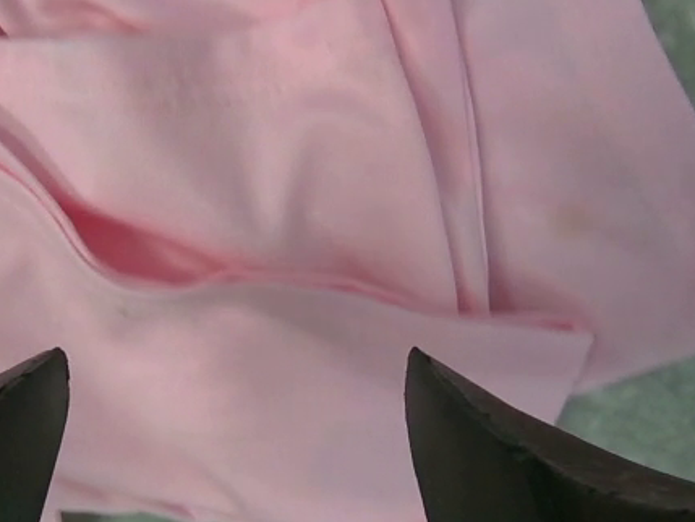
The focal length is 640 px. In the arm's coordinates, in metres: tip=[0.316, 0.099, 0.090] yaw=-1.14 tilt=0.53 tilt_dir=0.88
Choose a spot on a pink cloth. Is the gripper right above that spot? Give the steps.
Pink cloth: pixel (237, 153)
Going straight down, the gripper lands at: (278, 290)
Error right in the image ≈ -0.014 m
Error up in the image ≈ 0.039 m
Image right, in the arm's axes = (cos(yaw), sin(yaw)) = (cos(-1.14), sin(-1.14)) = (0.418, -0.909)
Image up, in the arm's axes = (-sin(yaw), cos(yaw)) = (0.909, 0.418)
Move = error right * image right + error up * image up = -0.014 * (0.418, -0.909) + 0.039 * (0.909, 0.418) = (0.030, 0.029) m
Goal = tip + move = (0.316, 0.099) + (0.030, 0.029) = (0.346, 0.128) m
Length of the move = sqrt(0.030^2 + 0.029^2) = 0.042 m
Lined up (within 0.02 m)? 0.042 >= 0.02, so no
